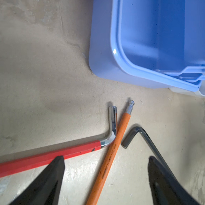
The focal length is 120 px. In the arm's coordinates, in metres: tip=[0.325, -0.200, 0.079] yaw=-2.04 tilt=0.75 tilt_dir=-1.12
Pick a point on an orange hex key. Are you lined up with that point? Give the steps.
Orange hex key: at (114, 145)
Where the gripper would land if lowered straight down: (81, 145)
Gap right in the image: about 0.048 m
Gap up in the image: about -0.006 m
Image right, in the arm's axes = (cos(yaw), sin(yaw)) = (cos(-2.04), sin(-2.04)) = (-0.452, -0.892)
Image up, in the arm's axes = (-sin(yaw), cos(yaw)) = (0.892, -0.452)
Move = gap right * image right + gap up * image up = 0.048 * (-0.452, -0.892) + (-0.006) * (0.892, -0.452) = (-0.027, -0.040) m
Goal = tip + move = (0.325, -0.200) + (-0.027, -0.040) = (0.298, -0.240) m
Length of the move = sqrt((-0.027)^2 + (-0.040)^2) = 0.048 m
Lined up (within 0.02 m)? 0.048 >= 0.02, so no
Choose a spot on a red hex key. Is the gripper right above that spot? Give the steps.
Red hex key: at (24, 162)
Where the gripper would land if lowered straight down: (81, 145)
Gap right in the image: about -0.056 m
Gap up in the image: about -0.007 m
Image right, in the arm's axes = (cos(yaw), sin(yaw)) = (cos(-2.04), sin(-2.04)) = (-0.452, -0.892)
Image up, in the arm's axes = (-sin(yaw), cos(yaw)) = (0.892, -0.452)
Move = gap right * image right + gap up * image up = -0.056 * (-0.452, -0.892) + (-0.007) * (0.892, -0.452) = (0.019, 0.053) m
Goal = tip + move = (0.325, -0.200) + (0.019, 0.053) = (0.344, -0.147) m
Length of the move = sqrt(0.019^2 + 0.053^2) = 0.056 m
Lined up (within 0.02 m)? 0.056 >= 0.02, so no
